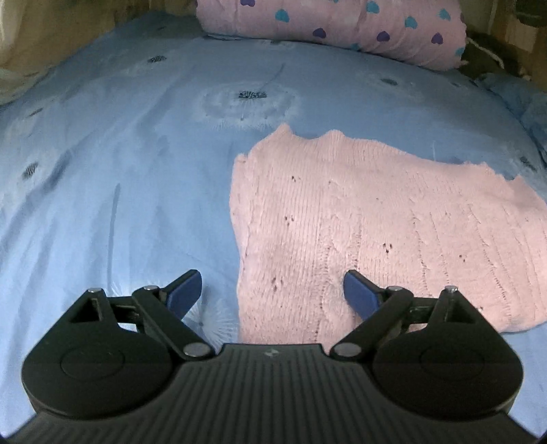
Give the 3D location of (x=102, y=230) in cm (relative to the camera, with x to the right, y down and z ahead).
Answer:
(-15.9, 1.6, 20.0)

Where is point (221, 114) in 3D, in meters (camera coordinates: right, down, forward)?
(-0.070, -0.135, 0.325)

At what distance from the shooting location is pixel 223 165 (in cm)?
25.9

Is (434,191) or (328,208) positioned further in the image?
(434,191)

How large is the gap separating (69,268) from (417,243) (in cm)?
29.7

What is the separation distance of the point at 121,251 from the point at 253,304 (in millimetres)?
125

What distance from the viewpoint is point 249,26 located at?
0.59m

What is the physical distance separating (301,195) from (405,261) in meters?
0.10

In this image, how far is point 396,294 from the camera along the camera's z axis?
3.71 inches

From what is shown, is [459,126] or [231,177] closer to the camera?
[231,177]

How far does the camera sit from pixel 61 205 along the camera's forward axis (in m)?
0.22

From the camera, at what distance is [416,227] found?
0.19 m

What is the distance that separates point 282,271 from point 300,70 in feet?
1.50

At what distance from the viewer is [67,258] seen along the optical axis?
6.99 inches

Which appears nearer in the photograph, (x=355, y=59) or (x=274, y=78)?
(x=274, y=78)

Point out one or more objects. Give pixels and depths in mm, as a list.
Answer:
- pink heart-print pillow (342,27): 555 mm
- blue dandelion-print bedsheet (119,170): 254 mm

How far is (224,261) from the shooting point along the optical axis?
7.39 inches

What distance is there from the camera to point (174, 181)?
243 millimetres
